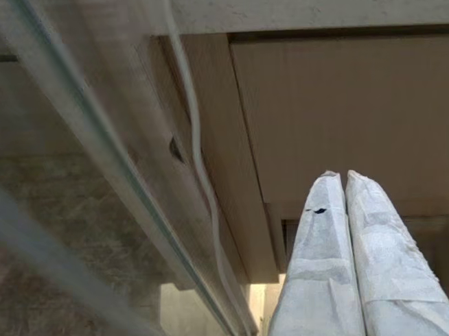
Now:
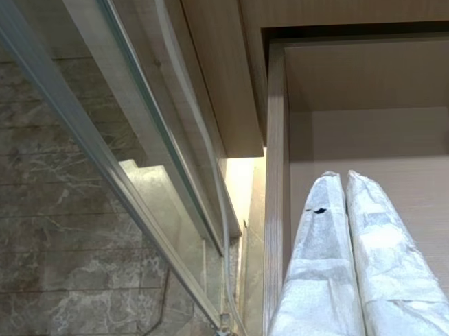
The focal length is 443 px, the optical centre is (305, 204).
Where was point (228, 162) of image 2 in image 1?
[251, 286]
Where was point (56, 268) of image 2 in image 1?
out of view
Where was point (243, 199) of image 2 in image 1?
[261, 303]
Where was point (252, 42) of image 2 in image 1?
[277, 223]
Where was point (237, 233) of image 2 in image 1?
[255, 330]
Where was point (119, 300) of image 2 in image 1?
out of view
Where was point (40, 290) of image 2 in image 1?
out of view
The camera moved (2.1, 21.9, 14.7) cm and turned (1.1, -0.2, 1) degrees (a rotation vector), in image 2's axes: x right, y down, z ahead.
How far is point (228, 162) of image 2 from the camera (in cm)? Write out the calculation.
In image 1: (251, 286)
Lens distortion: small
Without the rotation = (251, 286) rotated by (-1.1, 0.2, -1) degrees = (254, 296)
Shift in y = 296 − 162 = 134 px
Pixels from centre = 296 − 204 = 92 px
Depth = (focal length × move down − pixels from centre × move ahead) ÷ shift = (443 × 21.9 − 92 × 14.7) ÷ 134 = (9701.7 − 1352.4) ÷ 134 = 8349.3 ÷ 134 = 62.3 cm
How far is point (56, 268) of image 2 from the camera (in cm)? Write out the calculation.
In image 1: out of view, so can't triangulate
Depth by eye ≈ 71.4 cm
